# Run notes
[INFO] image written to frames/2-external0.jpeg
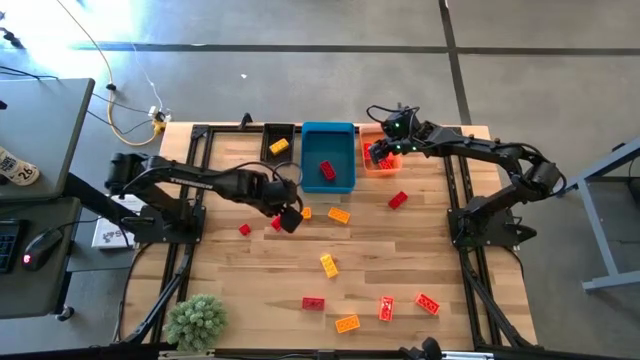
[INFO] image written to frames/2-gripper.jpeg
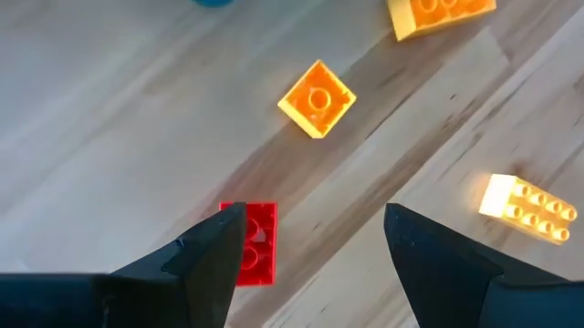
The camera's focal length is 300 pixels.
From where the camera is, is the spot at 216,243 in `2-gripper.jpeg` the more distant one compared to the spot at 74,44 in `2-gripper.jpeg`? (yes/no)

No.

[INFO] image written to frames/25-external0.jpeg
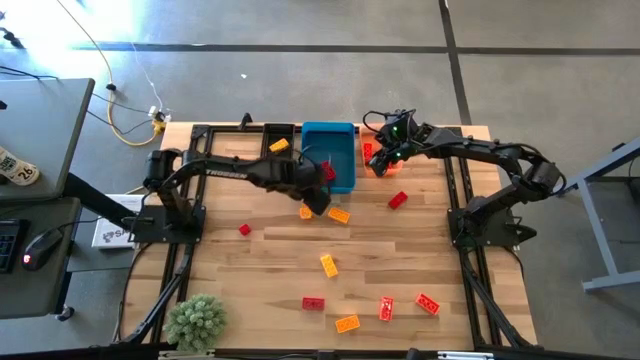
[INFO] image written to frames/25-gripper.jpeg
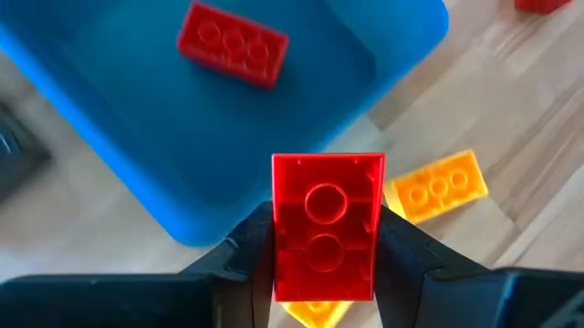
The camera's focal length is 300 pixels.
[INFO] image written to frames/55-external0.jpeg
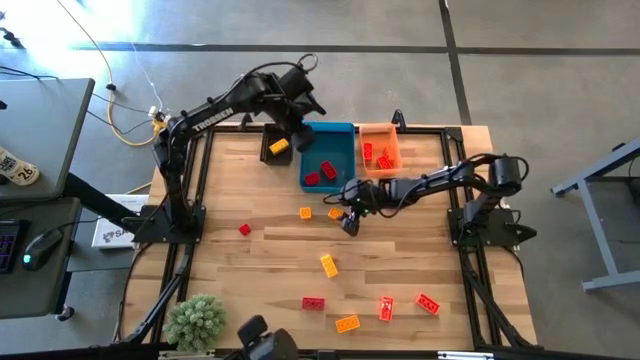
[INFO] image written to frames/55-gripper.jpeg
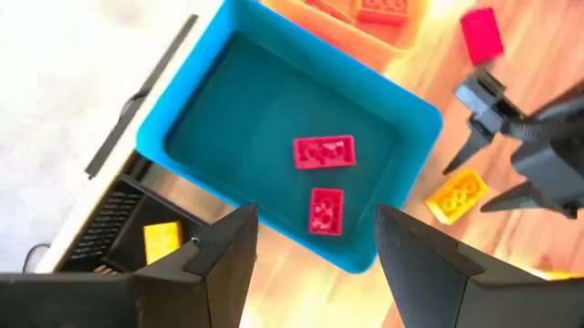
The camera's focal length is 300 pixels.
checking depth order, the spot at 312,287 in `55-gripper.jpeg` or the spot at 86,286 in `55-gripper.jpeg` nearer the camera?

The spot at 86,286 in `55-gripper.jpeg`.

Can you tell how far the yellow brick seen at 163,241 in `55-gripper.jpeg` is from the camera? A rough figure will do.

Roughly 31 centimeters.

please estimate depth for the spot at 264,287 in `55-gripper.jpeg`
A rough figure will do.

Roughly 33 centimeters.

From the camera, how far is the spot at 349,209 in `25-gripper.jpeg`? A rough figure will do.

Roughly 9 centimeters.

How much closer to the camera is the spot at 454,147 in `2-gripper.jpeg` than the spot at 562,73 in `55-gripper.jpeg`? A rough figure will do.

17 centimeters.

